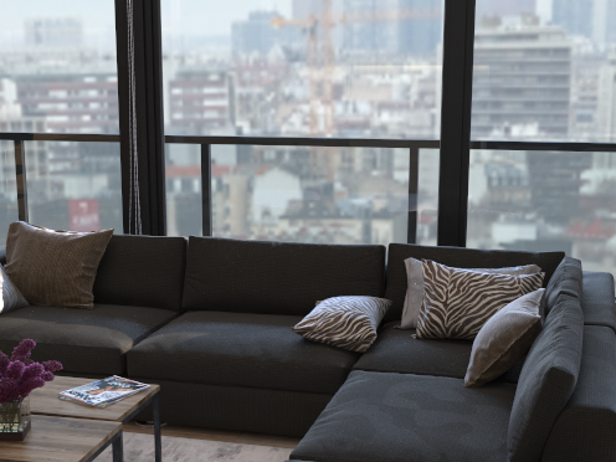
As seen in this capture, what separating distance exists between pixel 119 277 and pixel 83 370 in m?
0.75

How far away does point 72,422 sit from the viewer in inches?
144

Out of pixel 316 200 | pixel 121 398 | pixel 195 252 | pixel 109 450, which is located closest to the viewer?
pixel 121 398

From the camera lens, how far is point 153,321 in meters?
5.03

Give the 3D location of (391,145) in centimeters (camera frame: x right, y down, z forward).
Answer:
(41, -41, 549)

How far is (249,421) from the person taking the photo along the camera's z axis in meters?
4.48

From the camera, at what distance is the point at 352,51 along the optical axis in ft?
17.9

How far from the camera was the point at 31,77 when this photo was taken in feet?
19.4

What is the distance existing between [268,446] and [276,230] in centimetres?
157

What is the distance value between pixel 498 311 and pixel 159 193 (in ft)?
6.88

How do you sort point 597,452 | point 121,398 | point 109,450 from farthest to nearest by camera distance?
point 109,450 → point 121,398 → point 597,452

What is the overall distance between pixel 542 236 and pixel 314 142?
1206 millimetres

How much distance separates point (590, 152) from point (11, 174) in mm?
3045

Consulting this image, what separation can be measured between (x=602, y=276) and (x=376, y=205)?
1199 mm

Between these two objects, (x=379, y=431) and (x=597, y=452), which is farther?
(x=379, y=431)

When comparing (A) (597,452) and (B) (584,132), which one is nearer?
(A) (597,452)

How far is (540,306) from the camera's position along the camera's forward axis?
13.9 ft

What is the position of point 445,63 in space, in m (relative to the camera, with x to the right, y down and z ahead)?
(0.65, -0.79, 5.34)

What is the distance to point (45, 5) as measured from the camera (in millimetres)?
5810

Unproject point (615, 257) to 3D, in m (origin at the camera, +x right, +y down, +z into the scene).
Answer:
(1.46, 0.13, 5.31)

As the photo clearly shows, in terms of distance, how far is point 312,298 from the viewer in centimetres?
504

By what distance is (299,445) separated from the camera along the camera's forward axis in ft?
11.4

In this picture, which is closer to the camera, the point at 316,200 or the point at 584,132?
the point at 584,132
